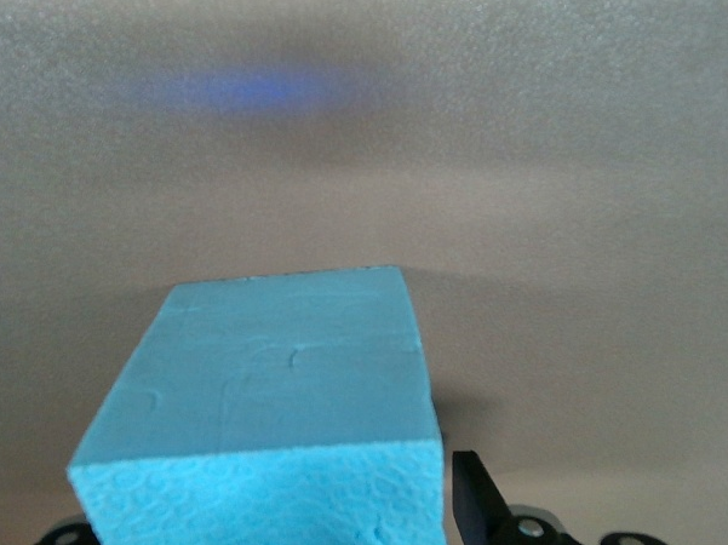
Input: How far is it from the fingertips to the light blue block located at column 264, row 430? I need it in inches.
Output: 3.8 inches from the fingertips.
